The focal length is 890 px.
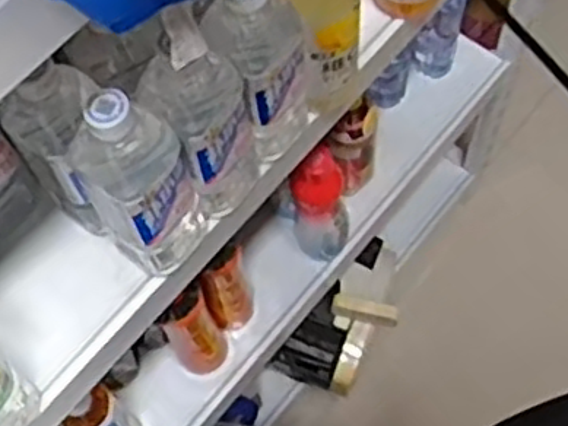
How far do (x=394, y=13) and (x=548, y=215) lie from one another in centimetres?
61.1

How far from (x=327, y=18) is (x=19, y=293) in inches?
12.93

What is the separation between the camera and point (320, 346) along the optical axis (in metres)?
1.377

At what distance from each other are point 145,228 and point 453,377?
1.092 m

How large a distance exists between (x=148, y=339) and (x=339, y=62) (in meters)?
0.538

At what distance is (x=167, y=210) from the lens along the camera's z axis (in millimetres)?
627

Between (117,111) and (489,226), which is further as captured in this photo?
(489,226)

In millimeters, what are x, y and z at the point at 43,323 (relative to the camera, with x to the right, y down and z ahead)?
(-190, 87, 706)

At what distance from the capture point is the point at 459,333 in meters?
1.549

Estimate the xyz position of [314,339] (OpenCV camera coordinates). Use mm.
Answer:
(47, 194, 1377)

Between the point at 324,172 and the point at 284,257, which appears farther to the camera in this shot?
the point at 284,257

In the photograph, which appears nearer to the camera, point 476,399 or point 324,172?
point 324,172

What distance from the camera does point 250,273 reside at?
119.0 centimetres

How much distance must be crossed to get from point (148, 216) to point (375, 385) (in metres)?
1.147

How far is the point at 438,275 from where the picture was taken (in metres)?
1.528

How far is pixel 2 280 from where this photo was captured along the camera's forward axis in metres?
0.724

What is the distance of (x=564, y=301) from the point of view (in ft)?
4.544

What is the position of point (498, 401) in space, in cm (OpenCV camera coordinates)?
(37.7, 33.2, 158.2)

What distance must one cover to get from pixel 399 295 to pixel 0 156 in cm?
101.0

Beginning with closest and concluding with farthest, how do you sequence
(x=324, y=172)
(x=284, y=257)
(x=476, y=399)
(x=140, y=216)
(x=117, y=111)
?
1. (x=117, y=111)
2. (x=140, y=216)
3. (x=324, y=172)
4. (x=284, y=257)
5. (x=476, y=399)

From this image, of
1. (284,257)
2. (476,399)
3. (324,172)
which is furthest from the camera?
(476,399)

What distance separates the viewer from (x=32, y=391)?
670mm

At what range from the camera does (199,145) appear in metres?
0.618
